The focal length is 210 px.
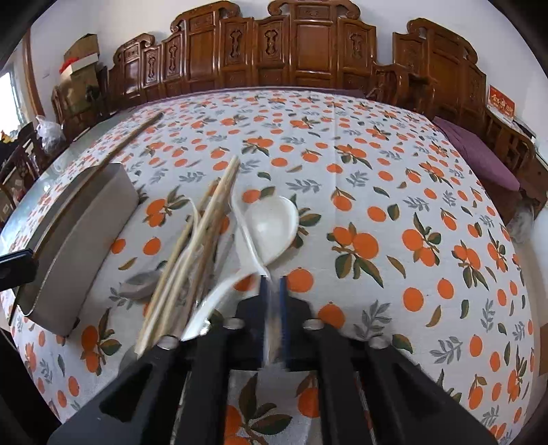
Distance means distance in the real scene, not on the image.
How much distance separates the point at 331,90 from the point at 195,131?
901 millimetres

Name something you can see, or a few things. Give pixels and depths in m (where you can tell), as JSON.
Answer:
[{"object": "purple bench", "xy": [480, 154]}, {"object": "white ceramic spoon", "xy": [271, 229], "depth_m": 0.176}]

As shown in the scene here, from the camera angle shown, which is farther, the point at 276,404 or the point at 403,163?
the point at 403,163

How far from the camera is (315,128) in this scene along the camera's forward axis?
32.4 centimetres

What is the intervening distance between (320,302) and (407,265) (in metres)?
0.087

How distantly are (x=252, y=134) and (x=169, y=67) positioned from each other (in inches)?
55.49

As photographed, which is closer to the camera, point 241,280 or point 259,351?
point 259,351

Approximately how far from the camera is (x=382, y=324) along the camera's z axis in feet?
0.419

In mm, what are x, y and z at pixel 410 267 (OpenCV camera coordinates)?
(120, 32, 155)

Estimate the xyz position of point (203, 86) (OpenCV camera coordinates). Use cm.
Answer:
(-44.9, -93.8, 108.4)

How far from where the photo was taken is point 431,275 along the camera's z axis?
0.147 meters

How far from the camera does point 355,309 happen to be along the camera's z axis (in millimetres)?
138

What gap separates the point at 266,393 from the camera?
4.10 inches

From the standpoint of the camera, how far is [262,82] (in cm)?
101.3

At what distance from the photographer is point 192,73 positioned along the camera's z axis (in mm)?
1035

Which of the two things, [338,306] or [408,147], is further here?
[408,147]

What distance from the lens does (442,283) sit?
140mm

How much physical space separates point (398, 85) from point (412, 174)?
0.492 m
